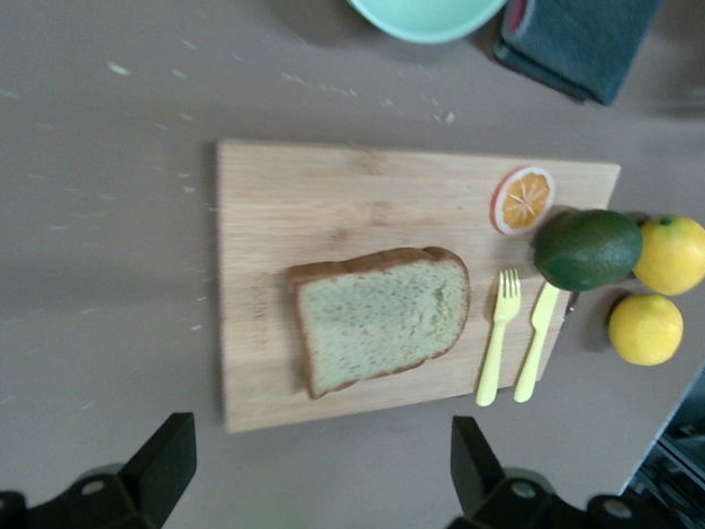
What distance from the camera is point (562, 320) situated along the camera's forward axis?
435 mm

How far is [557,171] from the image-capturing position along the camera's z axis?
1.151 ft

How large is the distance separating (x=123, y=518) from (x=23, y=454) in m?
0.316

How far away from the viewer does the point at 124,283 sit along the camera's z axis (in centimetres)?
29.2

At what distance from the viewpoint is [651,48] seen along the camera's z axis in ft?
1.133

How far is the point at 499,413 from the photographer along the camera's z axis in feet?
1.614

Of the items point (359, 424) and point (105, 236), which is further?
point (359, 424)

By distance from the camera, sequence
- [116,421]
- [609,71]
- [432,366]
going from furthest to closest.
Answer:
1. [432,366]
2. [116,421]
3. [609,71]

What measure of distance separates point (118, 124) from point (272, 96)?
0.091 m

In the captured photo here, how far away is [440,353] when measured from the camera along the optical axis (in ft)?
1.234

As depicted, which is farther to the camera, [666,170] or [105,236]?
[666,170]

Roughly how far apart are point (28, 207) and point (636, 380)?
669 mm

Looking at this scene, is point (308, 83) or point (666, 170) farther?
point (666, 170)

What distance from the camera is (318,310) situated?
317 millimetres

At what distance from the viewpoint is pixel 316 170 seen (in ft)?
0.945

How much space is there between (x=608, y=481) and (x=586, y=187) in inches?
21.35

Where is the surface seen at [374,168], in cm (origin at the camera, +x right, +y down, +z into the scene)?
(1.5, -6.6, 30.1)

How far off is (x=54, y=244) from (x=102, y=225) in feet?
0.101

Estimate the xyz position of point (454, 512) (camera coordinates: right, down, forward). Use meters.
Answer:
(0.133, 0.322, 0.558)

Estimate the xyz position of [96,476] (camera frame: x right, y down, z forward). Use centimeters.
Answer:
(-6.5, 5.4, 10.9)

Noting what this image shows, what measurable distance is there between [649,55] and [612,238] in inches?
6.16

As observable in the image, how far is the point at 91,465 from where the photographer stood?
34.7 centimetres

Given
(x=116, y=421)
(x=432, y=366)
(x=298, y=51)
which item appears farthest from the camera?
(x=432, y=366)
